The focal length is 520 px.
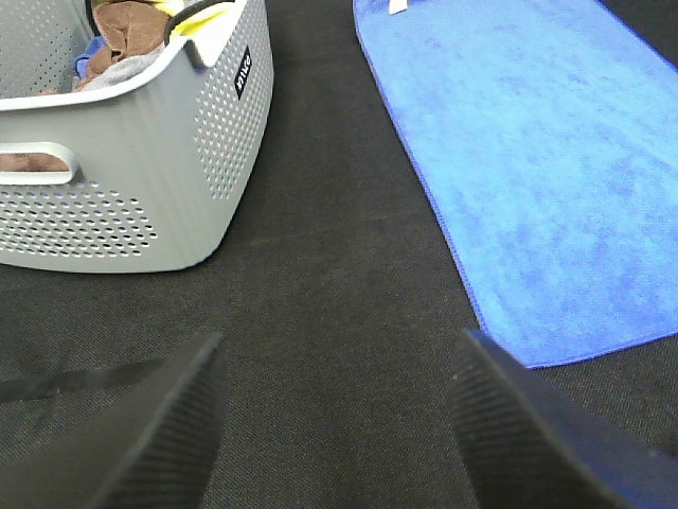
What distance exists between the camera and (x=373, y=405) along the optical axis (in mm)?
370

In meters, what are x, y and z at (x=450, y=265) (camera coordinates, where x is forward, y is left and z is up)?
(0.445, -0.097, -0.029)

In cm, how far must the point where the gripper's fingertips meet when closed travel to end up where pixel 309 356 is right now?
28.5

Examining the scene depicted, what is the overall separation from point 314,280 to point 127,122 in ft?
0.635

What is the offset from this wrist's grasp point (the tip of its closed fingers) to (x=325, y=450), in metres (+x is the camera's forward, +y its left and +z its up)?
(0.232, 0.008, -0.115)

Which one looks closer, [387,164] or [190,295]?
[190,295]

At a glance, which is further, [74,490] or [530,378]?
[530,378]

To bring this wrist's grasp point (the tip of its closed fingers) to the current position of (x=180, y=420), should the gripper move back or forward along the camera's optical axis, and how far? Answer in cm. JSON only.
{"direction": "back", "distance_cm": 3.1}

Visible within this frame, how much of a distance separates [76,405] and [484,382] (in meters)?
0.372

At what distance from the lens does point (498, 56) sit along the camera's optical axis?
0.638 m

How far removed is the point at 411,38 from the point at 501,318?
16.41 inches

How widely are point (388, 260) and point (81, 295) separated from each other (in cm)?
26.4

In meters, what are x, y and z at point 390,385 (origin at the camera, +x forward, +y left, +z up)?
(0.379, -0.039, -0.111)

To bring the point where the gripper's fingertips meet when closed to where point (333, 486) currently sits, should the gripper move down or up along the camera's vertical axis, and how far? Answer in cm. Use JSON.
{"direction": "down", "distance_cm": 13.2}

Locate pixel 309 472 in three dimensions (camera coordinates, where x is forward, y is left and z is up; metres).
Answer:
(0.344, 0.018, -0.158)

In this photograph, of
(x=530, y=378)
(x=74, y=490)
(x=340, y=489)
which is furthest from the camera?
(x=340, y=489)

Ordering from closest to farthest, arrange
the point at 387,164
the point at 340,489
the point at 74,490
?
the point at 74,490 → the point at 340,489 → the point at 387,164

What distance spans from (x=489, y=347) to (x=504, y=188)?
0.416m

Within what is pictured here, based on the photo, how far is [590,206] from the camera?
1.568 feet

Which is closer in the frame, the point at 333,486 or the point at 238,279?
the point at 333,486

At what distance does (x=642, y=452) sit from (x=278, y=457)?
31.4 cm

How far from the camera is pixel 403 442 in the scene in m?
0.353

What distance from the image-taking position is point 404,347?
1.306 feet

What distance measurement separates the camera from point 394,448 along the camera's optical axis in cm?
35.1

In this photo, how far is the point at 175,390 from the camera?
89mm

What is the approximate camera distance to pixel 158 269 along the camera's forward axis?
1.474 feet

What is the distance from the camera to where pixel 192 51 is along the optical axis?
36.1 cm
